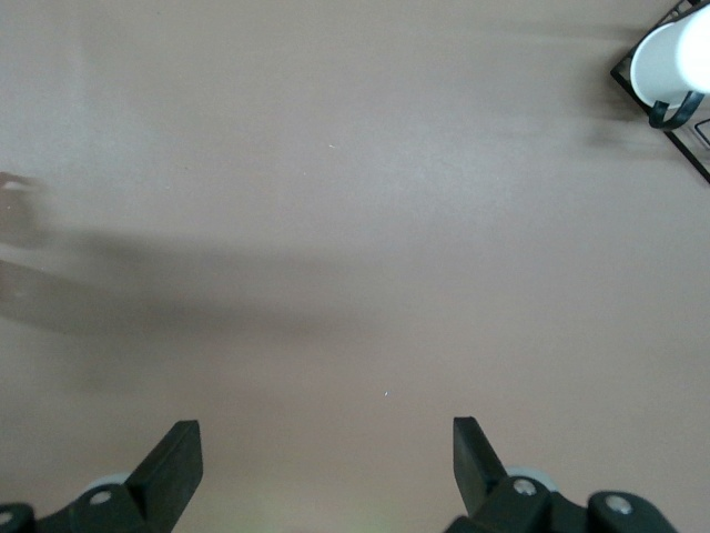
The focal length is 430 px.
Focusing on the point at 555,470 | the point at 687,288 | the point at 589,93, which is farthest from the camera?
the point at 555,470

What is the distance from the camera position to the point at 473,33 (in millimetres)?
578

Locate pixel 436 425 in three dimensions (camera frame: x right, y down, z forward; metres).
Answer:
(0.123, 0.245, 0.666)

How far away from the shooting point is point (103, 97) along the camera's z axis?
0.603 meters

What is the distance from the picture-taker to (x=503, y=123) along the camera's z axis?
0.596m

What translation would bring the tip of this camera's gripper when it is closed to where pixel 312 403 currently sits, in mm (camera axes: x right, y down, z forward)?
(-60, 150, 502)

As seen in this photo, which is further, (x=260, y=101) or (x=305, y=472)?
(x=305, y=472)

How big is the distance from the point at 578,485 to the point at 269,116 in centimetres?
73.9

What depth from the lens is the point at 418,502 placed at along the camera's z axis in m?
0.687

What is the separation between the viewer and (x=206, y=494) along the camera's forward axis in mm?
695

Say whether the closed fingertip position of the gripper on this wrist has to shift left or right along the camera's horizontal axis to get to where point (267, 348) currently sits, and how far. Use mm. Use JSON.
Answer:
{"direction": "left", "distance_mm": 126}

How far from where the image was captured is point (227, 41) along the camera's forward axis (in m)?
0.587

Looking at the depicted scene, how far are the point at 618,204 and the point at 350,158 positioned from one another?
38.9cm

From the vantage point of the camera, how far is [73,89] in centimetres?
60.2

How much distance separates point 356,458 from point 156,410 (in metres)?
0.325

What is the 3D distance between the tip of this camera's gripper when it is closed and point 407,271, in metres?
0.478

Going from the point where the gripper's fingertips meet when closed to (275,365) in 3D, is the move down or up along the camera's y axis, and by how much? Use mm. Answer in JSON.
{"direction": "down", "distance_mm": 90}

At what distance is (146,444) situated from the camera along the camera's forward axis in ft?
2.244

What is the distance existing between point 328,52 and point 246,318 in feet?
1.303

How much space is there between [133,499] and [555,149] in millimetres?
635

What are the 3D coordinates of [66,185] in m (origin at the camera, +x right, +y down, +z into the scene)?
(-0.428, -0.121, 0.623)

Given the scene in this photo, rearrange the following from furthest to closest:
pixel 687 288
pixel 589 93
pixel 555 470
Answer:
1. pixel 555 470
2. pixel 687 288
3. pixel 589 93

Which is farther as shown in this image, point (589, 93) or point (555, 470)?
point (555, 470)

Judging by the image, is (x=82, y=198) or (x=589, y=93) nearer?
(x=589, y=93)

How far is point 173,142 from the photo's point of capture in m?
0.611

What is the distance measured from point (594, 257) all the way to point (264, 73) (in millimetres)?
538

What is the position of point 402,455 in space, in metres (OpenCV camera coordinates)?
(0.070, 0.296, 0.676)
